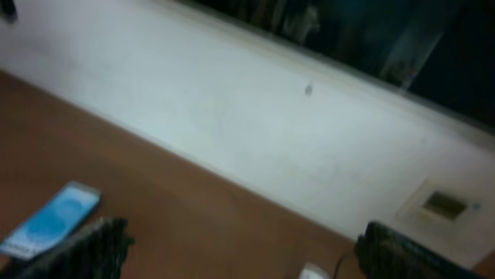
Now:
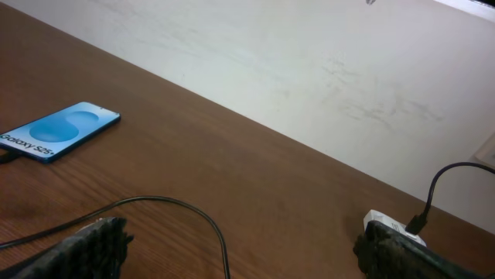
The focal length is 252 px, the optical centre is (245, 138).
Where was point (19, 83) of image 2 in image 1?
[13, 173]
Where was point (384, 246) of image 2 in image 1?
on the gripper
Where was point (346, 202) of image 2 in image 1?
[289, 257]
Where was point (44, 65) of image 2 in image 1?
[32, 144]
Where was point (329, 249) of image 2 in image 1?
out of view
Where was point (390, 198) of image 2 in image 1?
[331, 245]
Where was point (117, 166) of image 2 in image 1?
hidden
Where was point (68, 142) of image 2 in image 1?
[58, 239]
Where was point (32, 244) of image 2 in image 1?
out of view
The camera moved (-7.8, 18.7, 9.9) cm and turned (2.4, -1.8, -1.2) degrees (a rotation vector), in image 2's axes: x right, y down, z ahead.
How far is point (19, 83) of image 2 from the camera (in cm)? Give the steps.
In image 1: (13, 173)
Lens distortion: small
Corrected for the turn = (13, 173) rotated by (-2.4, 1.8, 1.2) degrees = (25, 178)
Disparity in y = 178 − 83 = 95 px
Pixels from centre = 178 − 138 = 40 px
Depth = (focal length × move down − pixels from centre × move ahead) / disparity = (252 × 18.7 − 40 × 9.9) / 95 = (4712.4 − 396) / 95 = 4316.4 / 95 = 45.4 cm
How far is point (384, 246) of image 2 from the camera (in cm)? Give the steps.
In image 1: it moves with the camera, so can't triangulate
Estimated depth ≈ 8.0 cm
